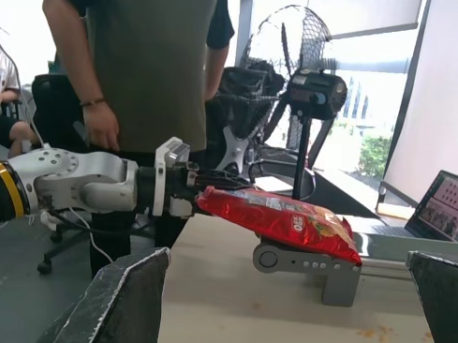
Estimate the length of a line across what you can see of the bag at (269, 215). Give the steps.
Actual span ≈ 19.2 cm
Edge pixels: (199, 195), (352, 240)
Apparent span = √((352 - 199)² + (240 - 195)²) = 159 px
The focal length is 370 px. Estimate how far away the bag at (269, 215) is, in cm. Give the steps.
Distance from the camera = focal length · actual span / apparent span = 370 · 19.2 / 159 = 44.7 cm
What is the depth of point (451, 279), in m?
0.08
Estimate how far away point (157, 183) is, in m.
0.42
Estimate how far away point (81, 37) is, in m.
0.88
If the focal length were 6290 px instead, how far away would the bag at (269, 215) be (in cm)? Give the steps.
Distance from the camera = focal length · actual span / apparent span = 6290 · 19.2 / 159 = 759.5 cm
